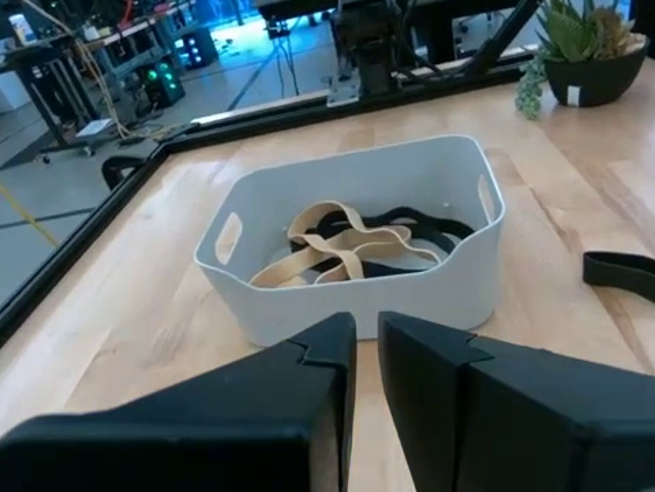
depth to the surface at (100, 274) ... 46.5 centimeters
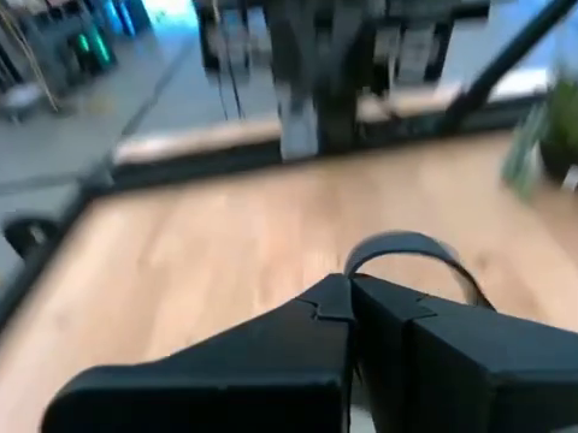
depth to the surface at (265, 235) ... 43.1 centimeters
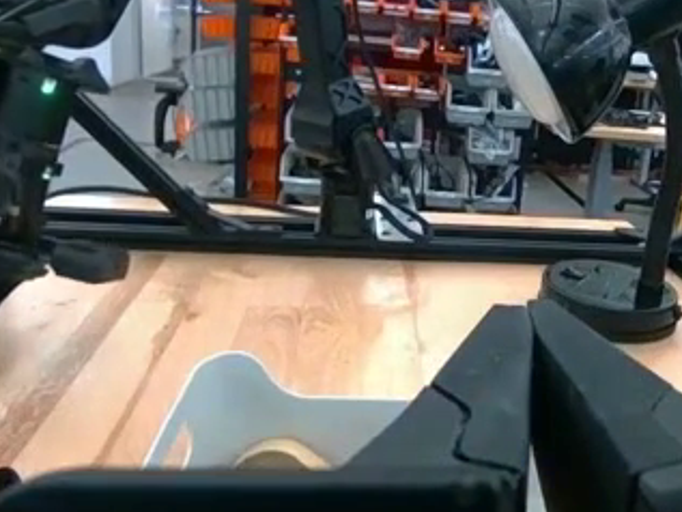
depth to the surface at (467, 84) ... 223.5 centimeters
